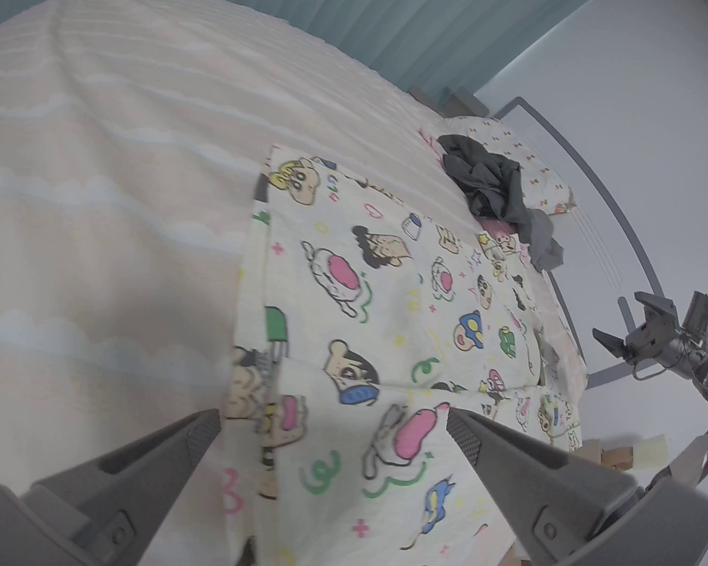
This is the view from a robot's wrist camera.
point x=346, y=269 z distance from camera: 17.4 centimeters
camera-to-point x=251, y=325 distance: 11.2 centimeters
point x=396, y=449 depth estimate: 10.4 centimeters
